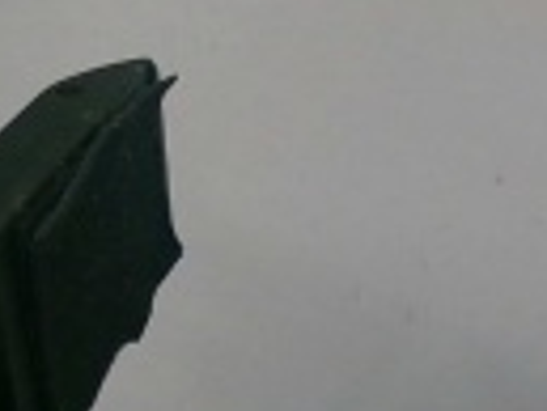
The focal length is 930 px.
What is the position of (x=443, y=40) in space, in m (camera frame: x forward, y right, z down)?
(0.199, 0.038, -0.037)

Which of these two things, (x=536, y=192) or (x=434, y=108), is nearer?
(x=536, y=192)

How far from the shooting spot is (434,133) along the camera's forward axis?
182mm

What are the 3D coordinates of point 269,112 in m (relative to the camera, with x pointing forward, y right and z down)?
(0.196, 0.000, -0.020)

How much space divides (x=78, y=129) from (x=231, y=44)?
13.2cm

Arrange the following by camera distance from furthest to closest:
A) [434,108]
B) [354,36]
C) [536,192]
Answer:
1. [354,36]
2. [434,108]
3. [536,192]

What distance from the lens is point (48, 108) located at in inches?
3.57

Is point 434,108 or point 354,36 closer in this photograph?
point 434,108

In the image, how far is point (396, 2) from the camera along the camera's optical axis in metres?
0.21

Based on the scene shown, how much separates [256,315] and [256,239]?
0.02 metres

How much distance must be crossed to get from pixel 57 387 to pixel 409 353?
84 mm

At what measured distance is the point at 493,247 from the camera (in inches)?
6.33

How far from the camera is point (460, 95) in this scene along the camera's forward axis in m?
0.19

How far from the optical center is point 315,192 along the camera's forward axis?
17.9 centimetres

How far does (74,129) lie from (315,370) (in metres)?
0.08

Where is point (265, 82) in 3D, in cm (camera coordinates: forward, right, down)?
(20.3, -0.1, -2.7)

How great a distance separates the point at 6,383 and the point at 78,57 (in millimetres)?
159

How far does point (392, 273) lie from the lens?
0.16 m

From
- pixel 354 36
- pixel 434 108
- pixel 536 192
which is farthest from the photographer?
pixel 354 36

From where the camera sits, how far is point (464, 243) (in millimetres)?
163

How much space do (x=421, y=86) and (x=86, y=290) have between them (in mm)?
122

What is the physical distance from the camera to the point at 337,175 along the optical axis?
0.592 feet
